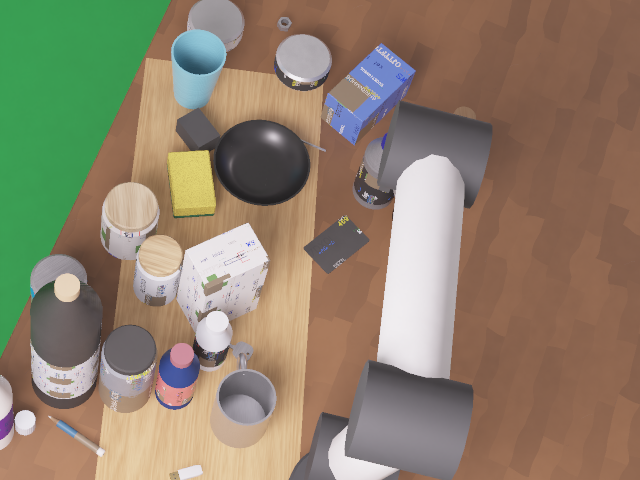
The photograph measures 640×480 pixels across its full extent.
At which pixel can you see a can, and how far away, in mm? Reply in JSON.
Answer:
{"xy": [218, 20], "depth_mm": 2425}

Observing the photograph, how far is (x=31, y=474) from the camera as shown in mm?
2116

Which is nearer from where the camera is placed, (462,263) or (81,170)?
(462,263)

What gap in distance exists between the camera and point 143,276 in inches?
85.33

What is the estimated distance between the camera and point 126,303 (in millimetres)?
2241

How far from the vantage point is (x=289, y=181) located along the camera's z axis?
2.355 meters

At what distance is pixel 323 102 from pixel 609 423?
2.088 ft

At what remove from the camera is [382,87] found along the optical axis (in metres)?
2.374

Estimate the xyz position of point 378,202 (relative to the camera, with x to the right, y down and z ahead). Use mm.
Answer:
(85, -55, 2346)

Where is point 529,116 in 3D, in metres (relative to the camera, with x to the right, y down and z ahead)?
(0.322, -0.190, 2.478)

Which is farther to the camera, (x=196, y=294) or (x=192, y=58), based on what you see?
(x=192, y=58)

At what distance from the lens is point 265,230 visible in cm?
232.3

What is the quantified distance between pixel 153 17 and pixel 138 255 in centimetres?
147.9

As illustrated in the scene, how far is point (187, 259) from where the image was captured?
212.0 centimetres

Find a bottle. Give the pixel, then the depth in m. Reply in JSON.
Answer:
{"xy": [177, 377], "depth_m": 2.091}

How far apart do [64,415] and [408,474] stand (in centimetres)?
47.2

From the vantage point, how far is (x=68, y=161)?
132.59 inches

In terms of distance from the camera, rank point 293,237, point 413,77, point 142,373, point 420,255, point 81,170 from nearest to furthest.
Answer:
1. point 420,255
2. point 142,373
3. point 293,237
4. point 413,77
5. point 81,170

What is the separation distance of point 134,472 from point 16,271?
1.189 meters
